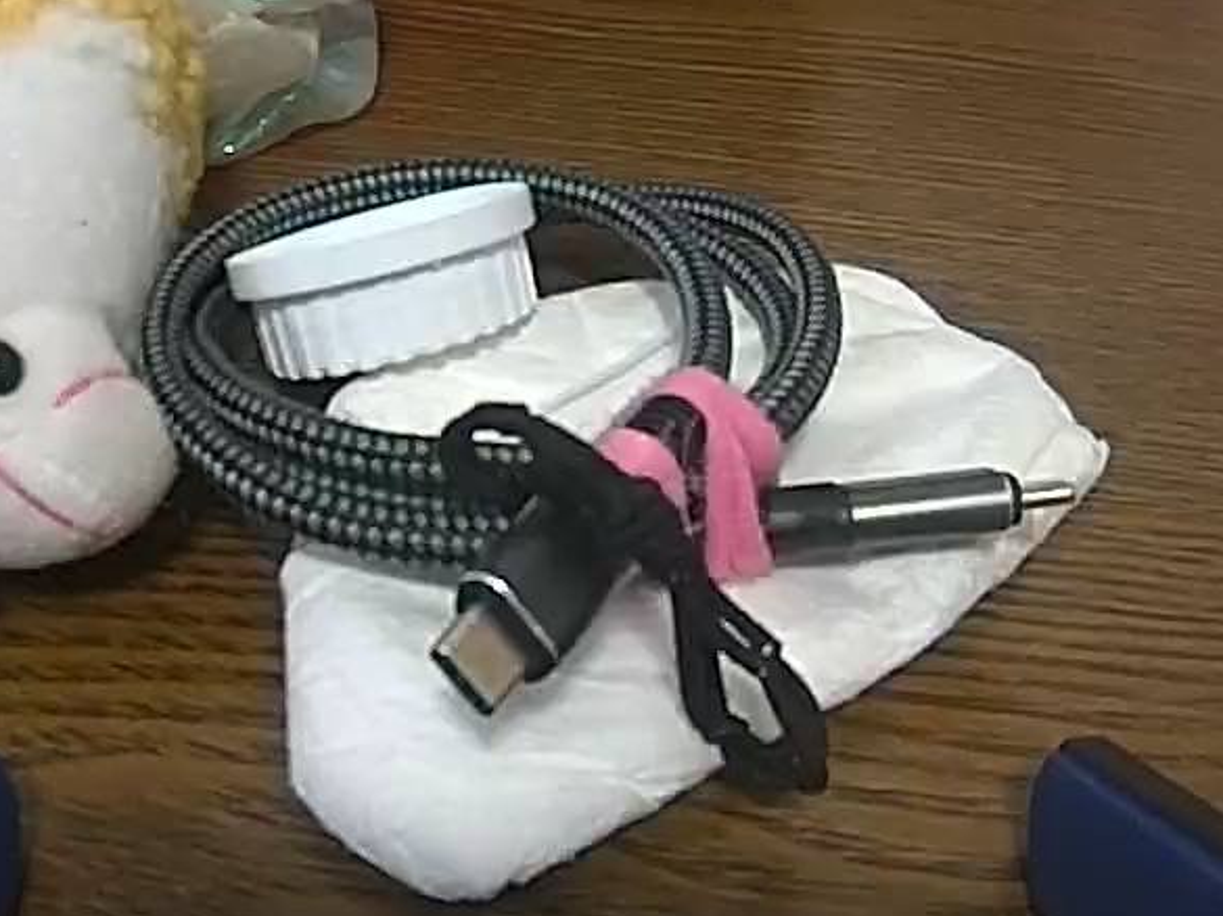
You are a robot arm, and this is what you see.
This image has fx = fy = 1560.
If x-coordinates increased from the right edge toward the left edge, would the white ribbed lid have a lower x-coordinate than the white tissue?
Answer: No
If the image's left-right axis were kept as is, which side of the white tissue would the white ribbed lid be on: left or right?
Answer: Left
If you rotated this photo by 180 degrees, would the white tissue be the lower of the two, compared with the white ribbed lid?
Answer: No
